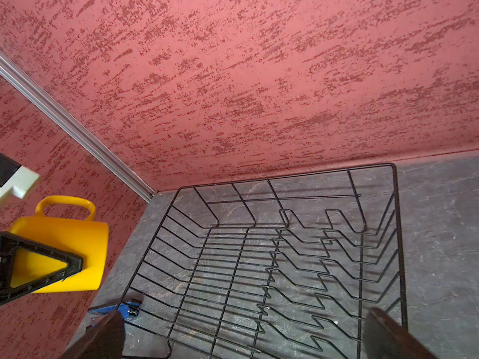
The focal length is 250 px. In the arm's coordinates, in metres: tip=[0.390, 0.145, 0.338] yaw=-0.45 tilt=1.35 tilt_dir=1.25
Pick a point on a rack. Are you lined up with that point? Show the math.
Rack: pixel (268, 265)
Going straight down, the gripper lands: below the picture
Offset right in the picture ~ -0.115 m
Offset up in the picture ~ 0.221 m
Picture right, in the arm's axes = (cos(yaw), sin(yaw)) = (cos(-0.45), sin(-0.45)) = (0.900, -0.435)
Picture up, in the arm's axes = (-sin(yaw), cos(yaw)) = (0.435, 0.900)
Move = offset right * picture right + offset up * picture up = -0.115 * (0.900, -0.435) + 0.221 * (0.435, 0.900) = (-0.007, 0.249) m
Goal = tip + move = (0.390, 0.145) + (-0.007, 0.249) = (0.383, 0.394) m
Distance to move = sqrt((-0.007)**2 + 0.249**2) = 0.249 m
Lined up (within 0.02 m)? 0.249 >= 0.02, so no
